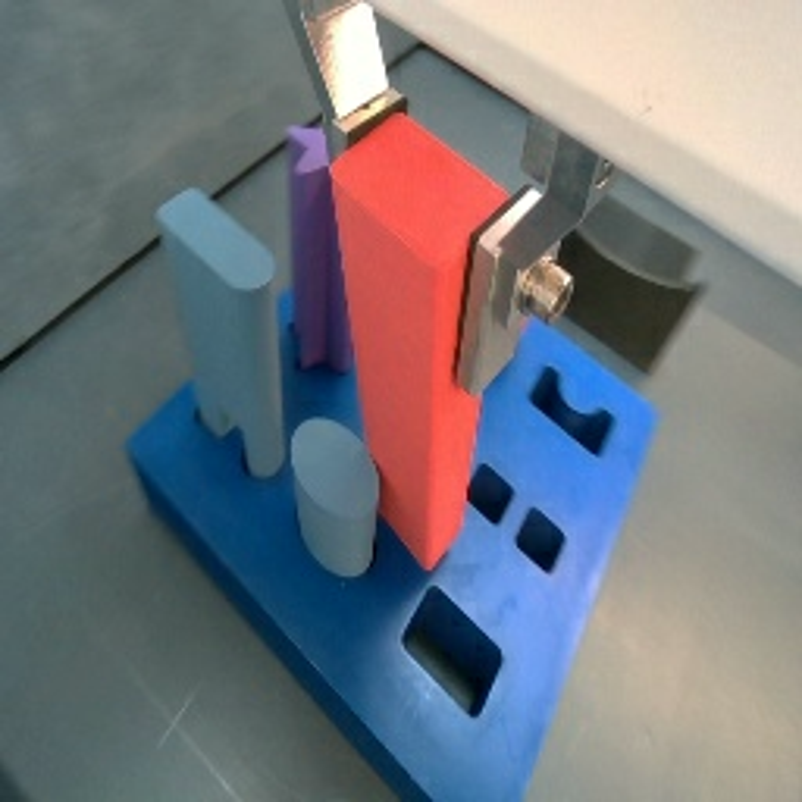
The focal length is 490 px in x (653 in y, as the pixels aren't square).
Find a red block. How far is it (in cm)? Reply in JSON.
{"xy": [408, 205], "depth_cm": 11.7}
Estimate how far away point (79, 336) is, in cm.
34.4
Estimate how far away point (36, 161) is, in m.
0.332
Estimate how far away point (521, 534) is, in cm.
29.0
